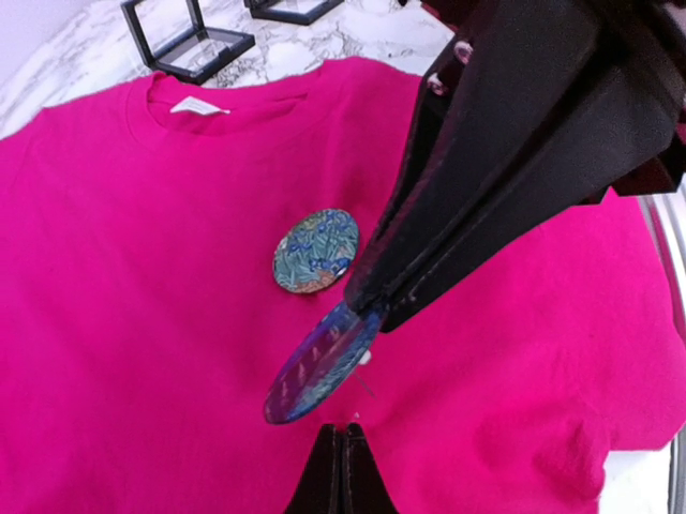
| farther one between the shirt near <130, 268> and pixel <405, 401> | the shirt near <130, 268> |
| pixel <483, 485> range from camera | 0.12 m |
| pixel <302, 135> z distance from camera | 0.21 m |
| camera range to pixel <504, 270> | 0.16 m |
